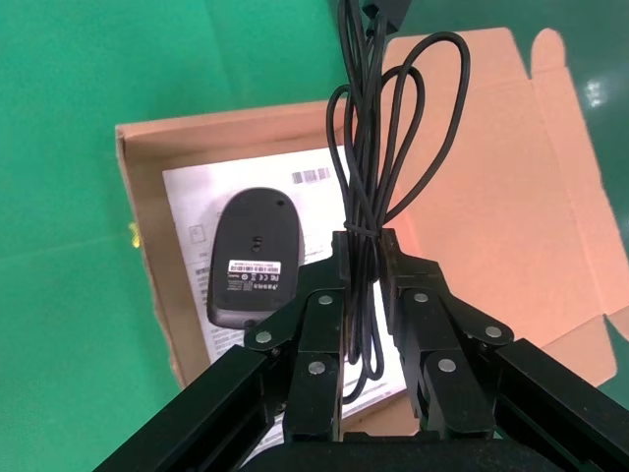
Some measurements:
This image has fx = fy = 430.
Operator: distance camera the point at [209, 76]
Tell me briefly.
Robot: Seen from the camera, the point at [209, 76] lies at a depth of 13.3 in.
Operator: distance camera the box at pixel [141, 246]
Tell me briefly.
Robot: Seen from the camera, the box at pixel [141, 246] lies at a depth of 11.2 in.
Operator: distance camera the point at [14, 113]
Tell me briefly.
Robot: Seen from the camera, the point at [14, 113] lies at a depth of 10.9 in.
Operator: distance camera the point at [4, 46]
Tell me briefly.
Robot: Seen from the camera, the point at [4, 46] lies at a depth of 11.2 in.
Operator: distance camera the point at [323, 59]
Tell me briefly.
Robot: Seen from the camera, the point at [323, 59] lies at a depth of 15.0 in.
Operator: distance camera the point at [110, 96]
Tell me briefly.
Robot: Seen from the camera, the point at [110, 96] lies at a depth of 12.0 in.
